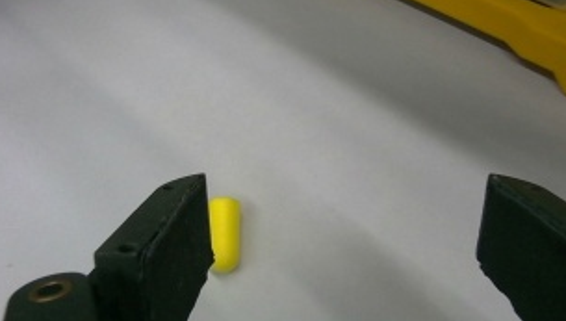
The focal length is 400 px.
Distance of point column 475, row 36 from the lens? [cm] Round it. 19 centimeters
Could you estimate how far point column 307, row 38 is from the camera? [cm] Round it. 20 centimeters
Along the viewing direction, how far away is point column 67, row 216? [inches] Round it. 6 inches
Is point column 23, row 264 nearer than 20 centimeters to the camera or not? yes
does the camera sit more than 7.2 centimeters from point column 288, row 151 yes
